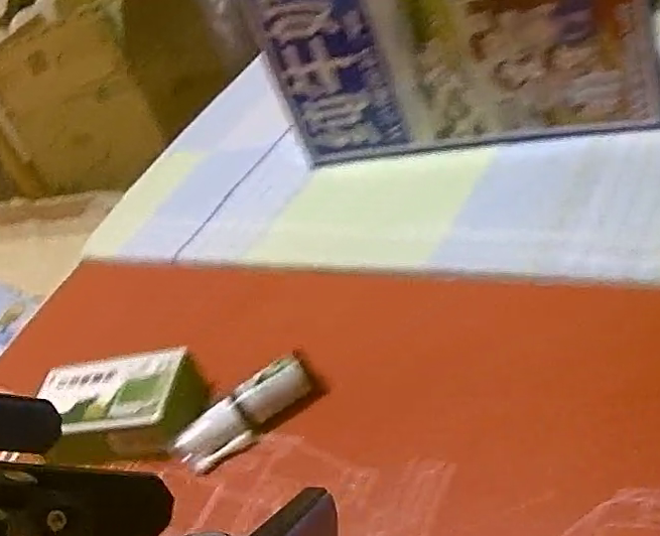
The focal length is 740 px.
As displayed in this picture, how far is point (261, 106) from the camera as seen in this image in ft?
2.42

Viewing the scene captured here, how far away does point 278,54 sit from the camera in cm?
54.1

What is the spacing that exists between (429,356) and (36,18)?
1433mm

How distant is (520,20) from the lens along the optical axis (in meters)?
0.46

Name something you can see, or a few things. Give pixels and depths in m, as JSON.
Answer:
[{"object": "small green-and-white box", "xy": [128, 395], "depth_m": 0.424}, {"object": "white tube", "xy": [248, 405], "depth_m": 0.398}]

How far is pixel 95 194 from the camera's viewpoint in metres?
1.44

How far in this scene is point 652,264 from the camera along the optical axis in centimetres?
38.9

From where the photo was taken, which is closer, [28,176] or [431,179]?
[431,179]

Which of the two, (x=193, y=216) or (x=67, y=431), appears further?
(x=193, y=216)

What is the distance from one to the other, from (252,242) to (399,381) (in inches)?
7.84

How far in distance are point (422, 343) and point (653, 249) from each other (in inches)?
5.54

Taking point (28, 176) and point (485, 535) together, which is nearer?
point (485, 535)

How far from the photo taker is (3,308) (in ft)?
3.20

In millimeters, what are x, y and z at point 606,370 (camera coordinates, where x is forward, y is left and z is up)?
(349, -134, -50)

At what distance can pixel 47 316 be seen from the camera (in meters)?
0.60

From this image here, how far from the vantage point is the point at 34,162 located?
1521mm

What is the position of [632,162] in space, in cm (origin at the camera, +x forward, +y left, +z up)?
(46.3, -19.5, 7.1)

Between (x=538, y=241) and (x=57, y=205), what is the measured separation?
125.9 centimetres
